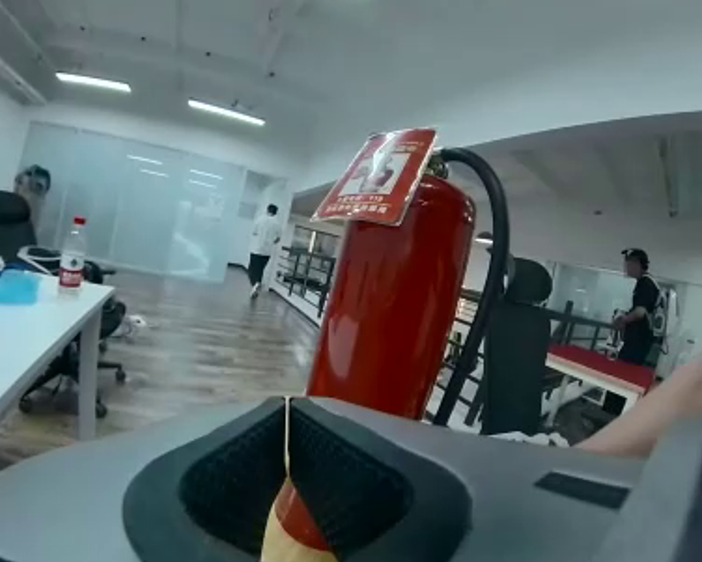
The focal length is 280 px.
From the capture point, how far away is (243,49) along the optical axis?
315.5 cm

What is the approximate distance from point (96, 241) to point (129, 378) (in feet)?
12.932

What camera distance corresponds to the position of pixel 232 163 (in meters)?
4.662

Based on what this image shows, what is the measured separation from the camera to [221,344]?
7.924ft

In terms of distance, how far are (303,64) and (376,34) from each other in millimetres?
1271

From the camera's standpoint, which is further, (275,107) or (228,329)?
(275,107)

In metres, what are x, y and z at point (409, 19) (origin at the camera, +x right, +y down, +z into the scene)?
(0.779, -2.745, 2.373)

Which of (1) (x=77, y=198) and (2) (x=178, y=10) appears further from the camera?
(1) (x=77, y=198)

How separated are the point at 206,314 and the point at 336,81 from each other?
3.879 m

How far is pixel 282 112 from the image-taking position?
4701mm

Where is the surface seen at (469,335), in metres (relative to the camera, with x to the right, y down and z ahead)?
(0.105, 0.048, 0.249)

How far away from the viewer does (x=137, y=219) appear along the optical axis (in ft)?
12.996

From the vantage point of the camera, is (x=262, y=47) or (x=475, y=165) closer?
(x=475, y=165)

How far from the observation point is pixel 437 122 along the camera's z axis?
2520 millimetres

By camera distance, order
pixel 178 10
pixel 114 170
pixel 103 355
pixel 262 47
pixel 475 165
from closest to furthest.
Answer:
pixel 475 165 → pixel 103 355 → pixel 178 10 → pixel 262 47 → pixel 114 170

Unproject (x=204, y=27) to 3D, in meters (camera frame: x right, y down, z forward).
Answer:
(-1.804, -3.477, 2.617)

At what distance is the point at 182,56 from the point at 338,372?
5286 mm

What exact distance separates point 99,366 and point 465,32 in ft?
13.292

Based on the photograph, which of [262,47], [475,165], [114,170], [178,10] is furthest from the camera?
[114,170]

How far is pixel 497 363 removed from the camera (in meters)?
0.726

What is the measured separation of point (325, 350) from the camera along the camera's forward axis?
11.37 inches

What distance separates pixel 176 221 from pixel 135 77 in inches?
111.91

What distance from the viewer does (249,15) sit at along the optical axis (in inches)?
97.92
